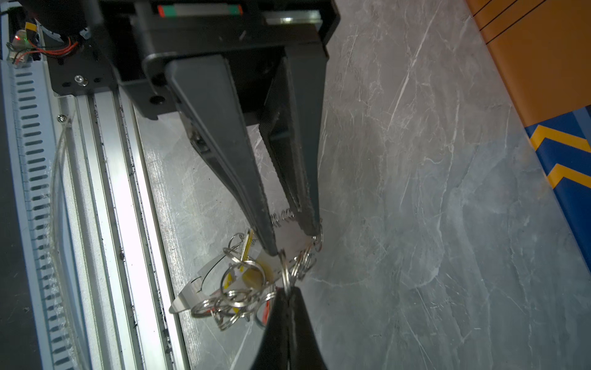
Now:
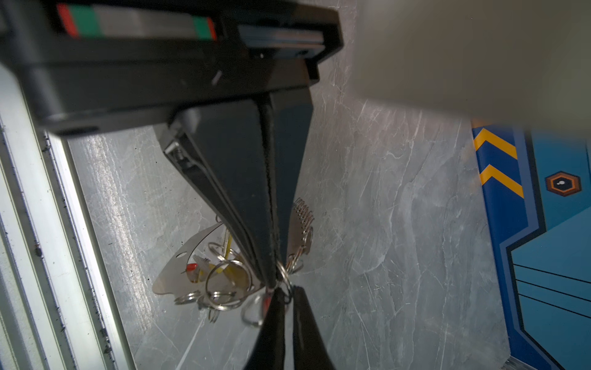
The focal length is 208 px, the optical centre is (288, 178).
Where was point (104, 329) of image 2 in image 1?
[166, 330]
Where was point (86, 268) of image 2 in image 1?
[154, 272]
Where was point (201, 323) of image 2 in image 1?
[248, 331]
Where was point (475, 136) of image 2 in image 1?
[530, 135]
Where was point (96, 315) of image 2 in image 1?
[160, 315]
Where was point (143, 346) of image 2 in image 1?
[198, 349]
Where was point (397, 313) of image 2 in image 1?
[465, 340]
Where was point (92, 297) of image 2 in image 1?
[157, 298]
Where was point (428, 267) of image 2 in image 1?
[497, 285]
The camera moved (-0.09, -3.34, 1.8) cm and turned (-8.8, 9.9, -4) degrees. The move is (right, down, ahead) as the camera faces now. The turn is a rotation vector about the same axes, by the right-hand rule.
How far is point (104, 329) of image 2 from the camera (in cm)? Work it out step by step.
Same point in image 1: (166, 330)
Lens distortion: small, but non-square pixels can throw off triangulation
Estimated depth ≈ 22.3 cm
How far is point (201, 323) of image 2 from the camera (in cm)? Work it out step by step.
Same point in image 1: (248, 331)
Lens distortion: small, but non-square pixels can throw off triangulation
Estimated depth ≈ 25.7 cm
